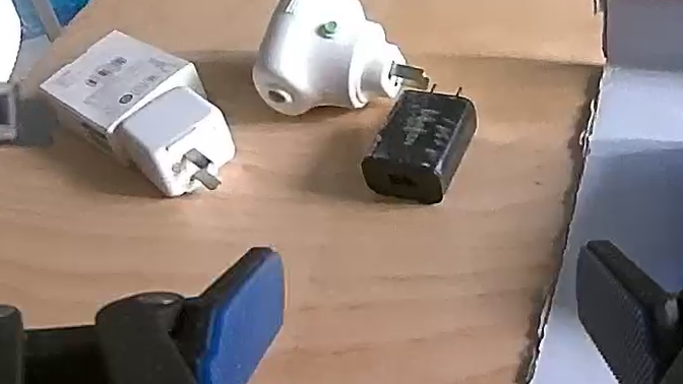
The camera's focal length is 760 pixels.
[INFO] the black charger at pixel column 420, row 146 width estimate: 3.5 centimeters
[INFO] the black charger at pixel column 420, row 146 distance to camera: 28.5 centimeters
